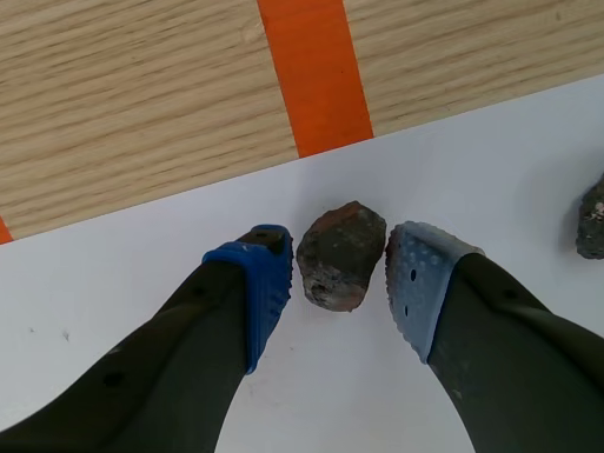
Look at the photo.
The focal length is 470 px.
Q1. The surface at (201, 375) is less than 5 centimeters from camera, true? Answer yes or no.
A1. no

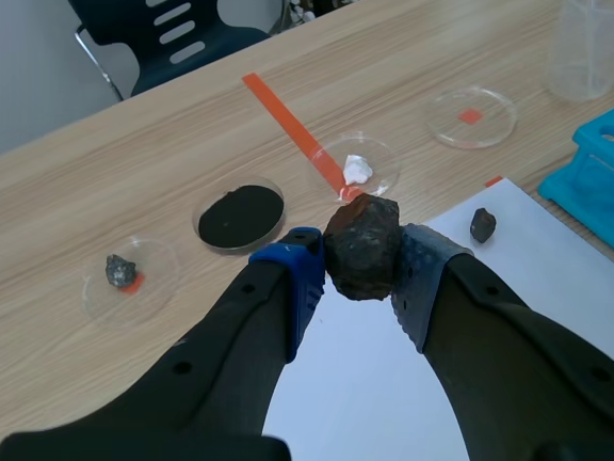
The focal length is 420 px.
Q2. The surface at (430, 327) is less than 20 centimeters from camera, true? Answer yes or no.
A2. yes

